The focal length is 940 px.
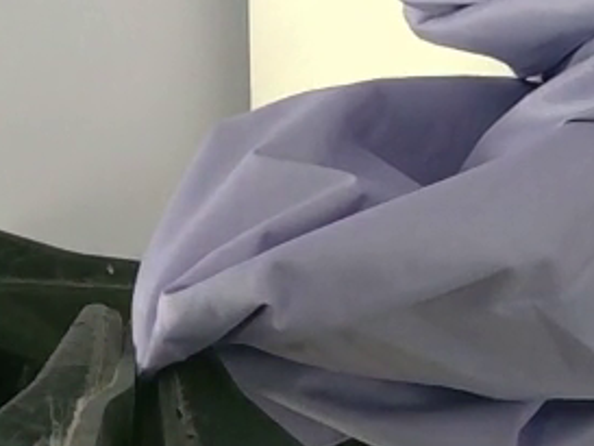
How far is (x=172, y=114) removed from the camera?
814 mm

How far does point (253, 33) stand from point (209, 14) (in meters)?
0.071

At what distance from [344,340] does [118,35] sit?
685 mm

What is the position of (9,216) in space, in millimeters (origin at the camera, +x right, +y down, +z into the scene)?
(-247, -6, 779)

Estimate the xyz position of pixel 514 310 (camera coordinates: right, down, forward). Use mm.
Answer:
(31, 13, 145)

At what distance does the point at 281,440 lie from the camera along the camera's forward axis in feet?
0.289

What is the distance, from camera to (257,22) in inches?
29.35

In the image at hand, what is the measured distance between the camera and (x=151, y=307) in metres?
0.125

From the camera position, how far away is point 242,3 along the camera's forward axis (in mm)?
813

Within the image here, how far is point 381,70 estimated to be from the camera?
55.5cm

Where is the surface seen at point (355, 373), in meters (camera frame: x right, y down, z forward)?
(0.008, 0.023, 0.145)

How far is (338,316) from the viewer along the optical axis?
0.129 meters

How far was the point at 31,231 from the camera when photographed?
0.789 m

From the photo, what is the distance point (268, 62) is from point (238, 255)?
0.616 m

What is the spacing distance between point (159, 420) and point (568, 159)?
84 millimetres

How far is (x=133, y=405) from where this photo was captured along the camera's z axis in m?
0.102
